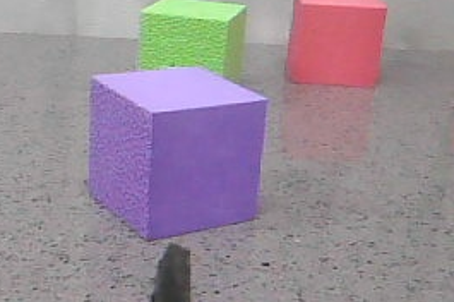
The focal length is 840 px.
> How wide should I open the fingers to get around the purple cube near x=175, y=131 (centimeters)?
8.2 centimeters
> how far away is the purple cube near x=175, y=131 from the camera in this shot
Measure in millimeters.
355 millimeters
